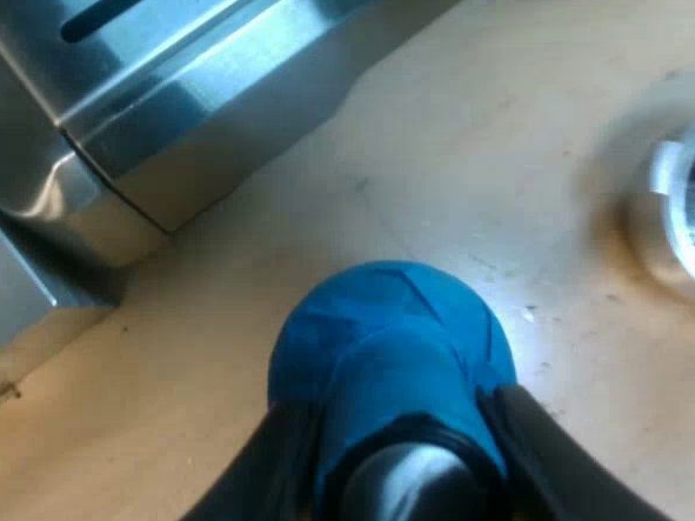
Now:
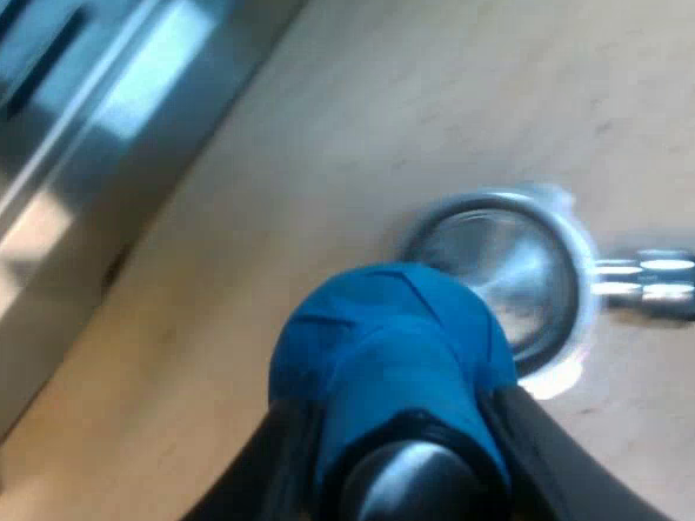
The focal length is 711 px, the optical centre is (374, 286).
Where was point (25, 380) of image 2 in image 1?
[230, 174]
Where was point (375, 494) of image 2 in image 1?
moved
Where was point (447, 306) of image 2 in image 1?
moved
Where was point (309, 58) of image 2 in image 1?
out of view
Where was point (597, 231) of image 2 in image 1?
out of view
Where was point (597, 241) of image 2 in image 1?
out of view
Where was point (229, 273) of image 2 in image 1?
[454, 136]
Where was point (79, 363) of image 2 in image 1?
[266, 185]
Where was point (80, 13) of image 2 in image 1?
out of view
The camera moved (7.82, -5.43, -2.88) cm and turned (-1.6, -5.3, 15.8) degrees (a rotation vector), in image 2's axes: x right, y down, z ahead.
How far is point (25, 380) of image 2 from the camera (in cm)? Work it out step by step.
Same point in image 1: (230, 174)
Lens distortion: small
Without the rotation = (230, 174) rotated by (1.6, 5.3, -15.8) degrees = (269, 190)
Shift in x = 269 - 25 = 244 px
Pixels from centre = 269 - 374 = -105 px
Depth = (focal length * move right - pixels from centre * move ahead) / shift = (711 * 7.82 - (-105) * (-2.88)) / 244 = (5560.02 - 302.4) / 244 = 5257.62 / 244 = 21.5 cm
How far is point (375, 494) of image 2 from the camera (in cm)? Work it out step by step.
Same point in image 1: it moved, so can't triangulate
Depth ~ 8.7 cm
